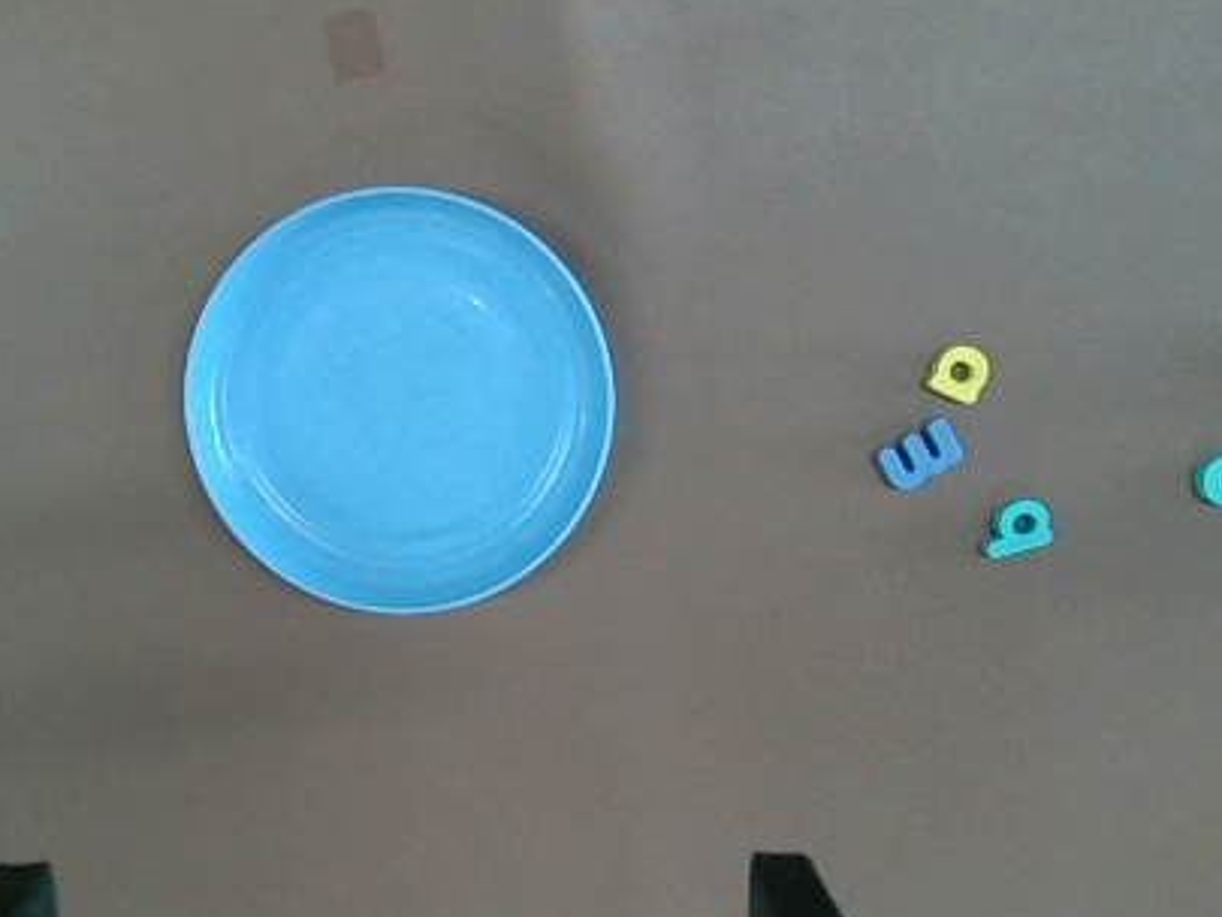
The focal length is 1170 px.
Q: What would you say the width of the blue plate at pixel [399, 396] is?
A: Roughly 19.8 centimetres.
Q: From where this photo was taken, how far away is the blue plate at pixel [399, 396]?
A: Looks like 55.7 centimetres.
